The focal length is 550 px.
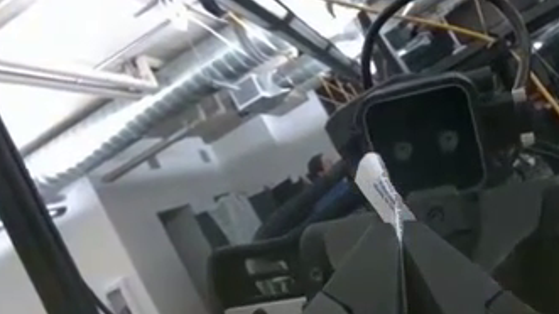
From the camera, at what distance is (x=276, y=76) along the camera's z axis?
522.2 cm

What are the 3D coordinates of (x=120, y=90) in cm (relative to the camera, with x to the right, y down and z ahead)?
(-124.9, -53.4, 453.7)

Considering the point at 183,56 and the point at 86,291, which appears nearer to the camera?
the point at 86,291

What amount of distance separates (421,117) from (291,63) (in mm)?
5022

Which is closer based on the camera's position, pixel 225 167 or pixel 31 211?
pixel 31 211

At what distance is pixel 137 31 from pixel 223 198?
6.144 feet

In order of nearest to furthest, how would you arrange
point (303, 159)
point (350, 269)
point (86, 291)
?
point (350, 269) < point (86, 291) < point (303, 159)

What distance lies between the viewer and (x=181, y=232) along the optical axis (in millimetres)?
5469

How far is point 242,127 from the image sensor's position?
5486 mm

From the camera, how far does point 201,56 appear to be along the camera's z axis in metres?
4.70

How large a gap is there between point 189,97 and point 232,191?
103.0cm

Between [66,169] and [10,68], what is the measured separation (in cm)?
152.7

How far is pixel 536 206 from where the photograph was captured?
0.523 feet

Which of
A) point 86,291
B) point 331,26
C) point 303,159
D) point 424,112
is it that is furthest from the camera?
point 303,159

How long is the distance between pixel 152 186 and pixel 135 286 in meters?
0.94

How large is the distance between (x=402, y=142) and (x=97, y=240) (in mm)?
5358

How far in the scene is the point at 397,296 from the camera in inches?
2.97

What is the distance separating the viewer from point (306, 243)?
192 mm

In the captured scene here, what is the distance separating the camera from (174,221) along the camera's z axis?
5.47m

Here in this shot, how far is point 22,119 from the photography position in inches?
172.03

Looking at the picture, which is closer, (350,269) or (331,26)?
(350,269)

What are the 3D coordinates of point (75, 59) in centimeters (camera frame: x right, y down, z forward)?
(-145.5, -70.2, 412.6)

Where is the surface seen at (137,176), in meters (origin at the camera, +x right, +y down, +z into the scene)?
(-1.346, 0.186, 5.475)
